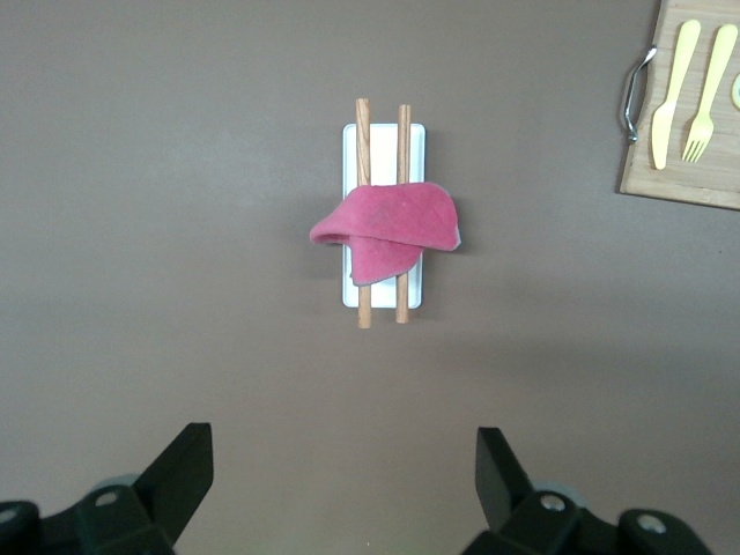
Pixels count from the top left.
(1) Measure the sideways offset of the small crimson-pink towel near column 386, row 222 from the jaws.
Solution: 0.9 inches to the right
(2) Please tell me if, in the camera image, the end effector must shift up or down to be aimed at the small crimson-pink towel.
Solution: up
(3) What's the forward offset of the small crimson-pink towel from the fingertips along the tool axis?
Solution: about 12.5 inches
